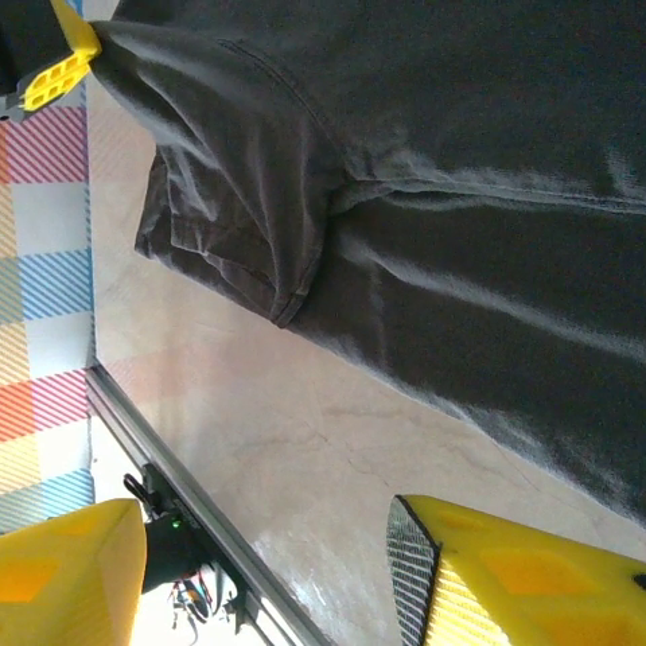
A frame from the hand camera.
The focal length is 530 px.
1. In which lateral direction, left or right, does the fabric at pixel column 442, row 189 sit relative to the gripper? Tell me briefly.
Right, I think.
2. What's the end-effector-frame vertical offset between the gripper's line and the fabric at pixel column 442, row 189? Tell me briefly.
3 cm up.
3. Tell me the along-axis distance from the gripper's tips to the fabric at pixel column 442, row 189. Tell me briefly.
About 15 cm.
